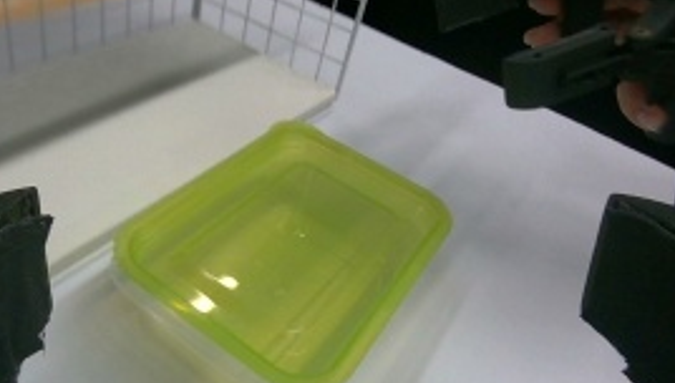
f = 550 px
please estimate depth for the surface at [69, 361]
22.2 centimetres
Along the viewing direction, how far away is the surface at [618, 175]?
48.1 centimetres
camera to the surface at [578, 230] distance pls
40.4 centimetres
distance the surface at [36, 46] and the surface at [497, 144]
37.0 centimetres
